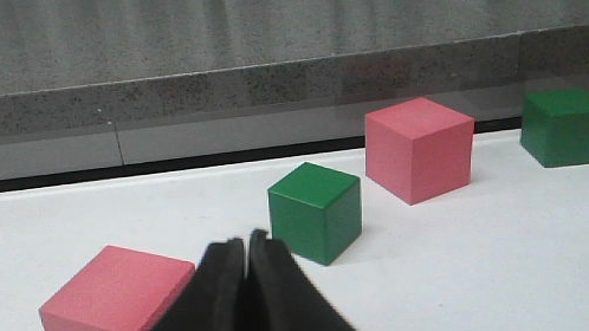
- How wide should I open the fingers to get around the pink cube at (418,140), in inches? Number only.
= 3.2
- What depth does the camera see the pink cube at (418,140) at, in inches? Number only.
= 17.3
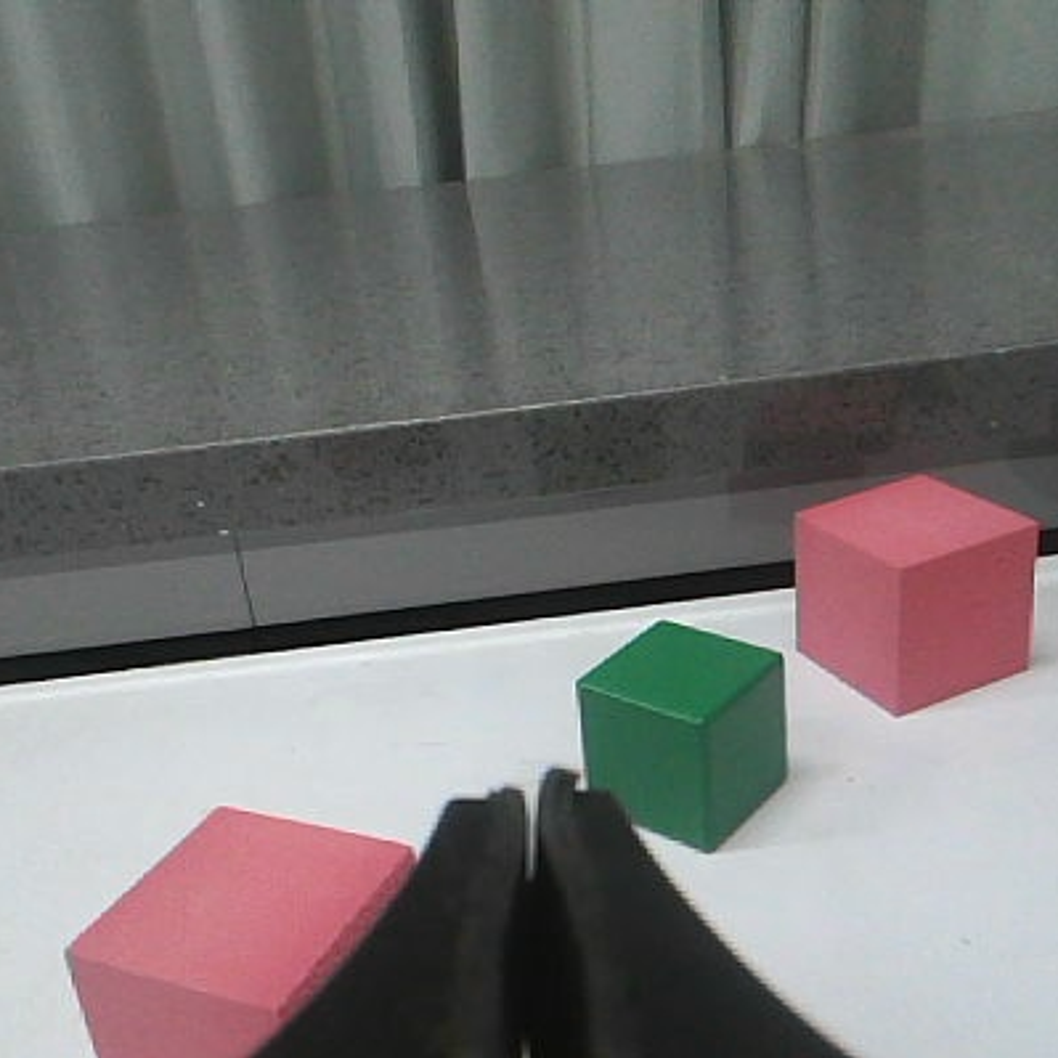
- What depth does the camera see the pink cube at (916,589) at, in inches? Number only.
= 17.5
